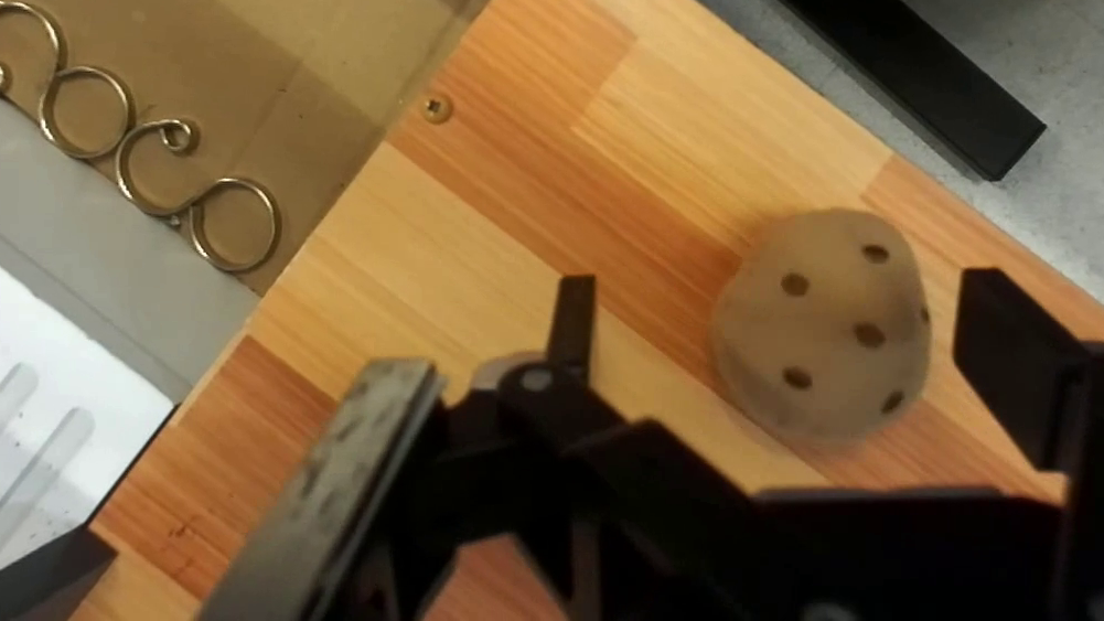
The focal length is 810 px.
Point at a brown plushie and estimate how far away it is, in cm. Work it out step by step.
Location: (831, 318)
Opposite edges: (806, 211), (833, 450)
Size in pixels = √((833 − 806)² + (450 − 211)²) = 241 px
Real size ≈ 5.9 cm
Depth = focal length × real size / size in pixels = 810 × 5.9 / 241 = 19.8 cm
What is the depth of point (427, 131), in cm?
21.2
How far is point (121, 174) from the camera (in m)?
0.312
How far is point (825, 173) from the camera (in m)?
0.212
